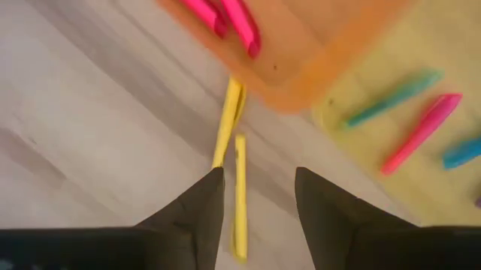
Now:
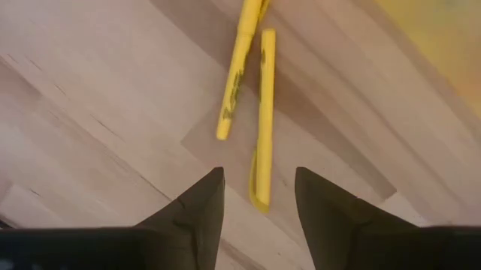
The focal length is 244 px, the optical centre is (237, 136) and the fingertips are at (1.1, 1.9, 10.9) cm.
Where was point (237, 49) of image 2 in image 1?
[218, 148]
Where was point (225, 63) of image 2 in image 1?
[209, 156]
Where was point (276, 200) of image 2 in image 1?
[252, 254]
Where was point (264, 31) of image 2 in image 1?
[237, 137]
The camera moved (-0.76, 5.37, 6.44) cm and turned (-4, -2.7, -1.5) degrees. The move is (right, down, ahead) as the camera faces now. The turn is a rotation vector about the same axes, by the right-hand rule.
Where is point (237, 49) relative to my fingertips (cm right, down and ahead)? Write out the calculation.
Match in image 1: (218, 148)
Lens distortion: small
Without the rotation = (218, 148) rotated by (4, 2.7, 1.5) degrees = (229, 131)
Disparity in y = 131 - 49 = 82 px
Pixels from centre = 131 - 136 = -5 px
Depth = (focal length · move down - pixels from centre · move ahead) / disparity = (244 · 5.37 - (-5) · 6.44) / 82 = (1310.28 - (-32.2)) / 82 = 1342.48 / 82 = 16.4 cm
Right of the camera = (x - centre x) · depth / focal length = (237 - 237) · 16.4 / 244 = 0.0 cm
Down from the camera = (y - centre y) · depth / focal length = (49 - 136) · 16.4 / 244 = -5.8 cm
From the fingertips = (right, down, depth) - fingertips = (0.0, -5.8, 16.4) - (1.1, 1.9, 10.9) = (-1.1, -7.7, 5.5) cm
Between the fingers? no
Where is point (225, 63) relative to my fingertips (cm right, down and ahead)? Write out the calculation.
Match in image 1: (209, 156)
Lens distortion: small
Without the rotation = (209, 156) rotated by (4, 2.7, 1.5) degrees = (220, 138)
Disparity in y = 138 - 63 = 75 px
Pixels from centre = 138 - 136 = 2 px
Depth = (focal length · move down - pixels from centre · move ahead) / disparity = (244 · 5.37 - 2 · 6.44) / 75 = (1310.28 - 12.88) / 75 = 1297.4 / 75 = 17.3 cm
Right of the camera = (x - centre x) · depth / focal length = (225 - 237) · 17.3 / 244 = -0.9 cm
Down from the camera = (y - centre y) · depth / focal length = (63 - 136) · 17.3 / 244 = -5.2 cm
From the fingertips = (right, down, depth) - fingertips = (-0.9, -5.2, 17.3) - (1.1, 1.9, 10.9) = (-2.0, -7.1, 6.4) cm
Between the fingers? no
